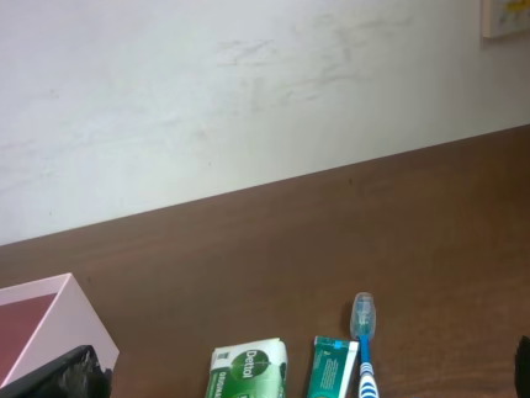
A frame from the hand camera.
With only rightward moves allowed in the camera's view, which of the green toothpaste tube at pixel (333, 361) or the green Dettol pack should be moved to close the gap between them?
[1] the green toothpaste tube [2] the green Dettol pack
2
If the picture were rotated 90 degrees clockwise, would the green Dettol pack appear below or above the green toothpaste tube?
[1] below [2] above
2
